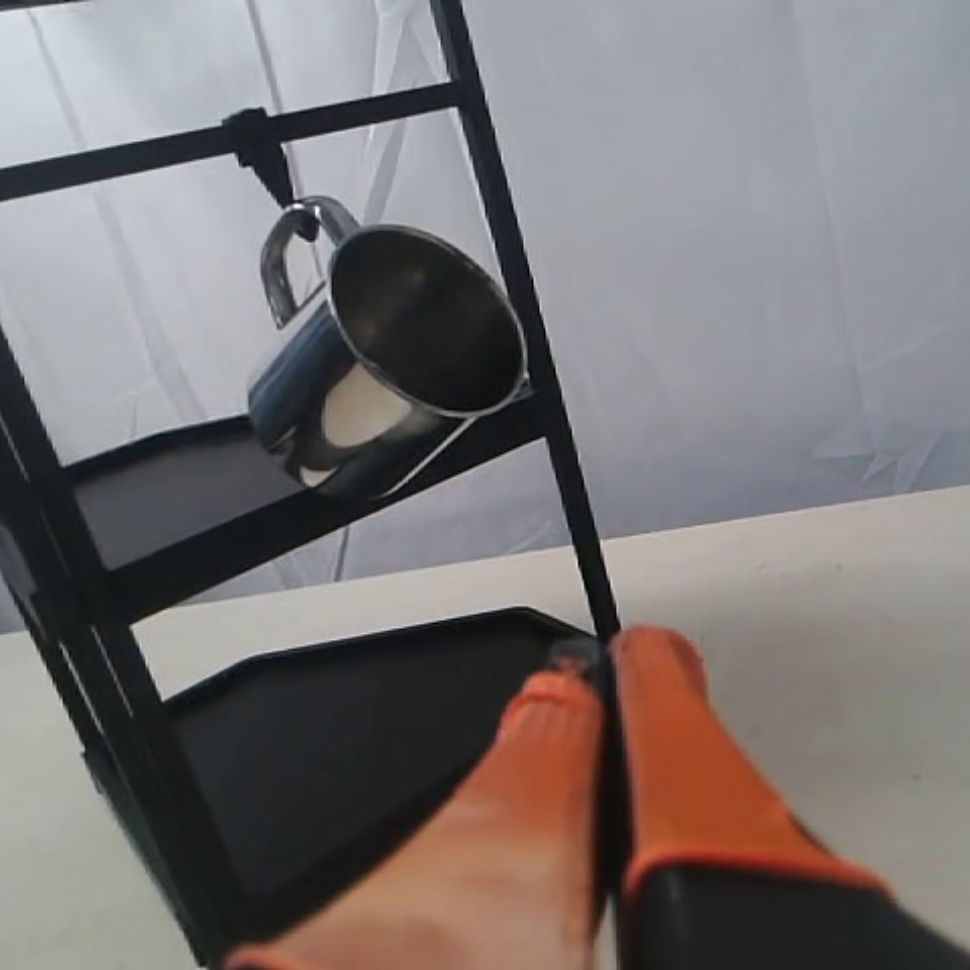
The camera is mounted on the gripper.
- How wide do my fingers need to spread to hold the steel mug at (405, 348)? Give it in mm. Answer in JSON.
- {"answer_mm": 90}
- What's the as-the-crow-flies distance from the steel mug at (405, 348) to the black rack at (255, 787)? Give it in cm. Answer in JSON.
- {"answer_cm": 30}
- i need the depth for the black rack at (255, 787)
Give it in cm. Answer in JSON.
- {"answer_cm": 53}
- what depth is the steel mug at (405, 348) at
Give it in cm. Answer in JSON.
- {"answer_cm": 36}
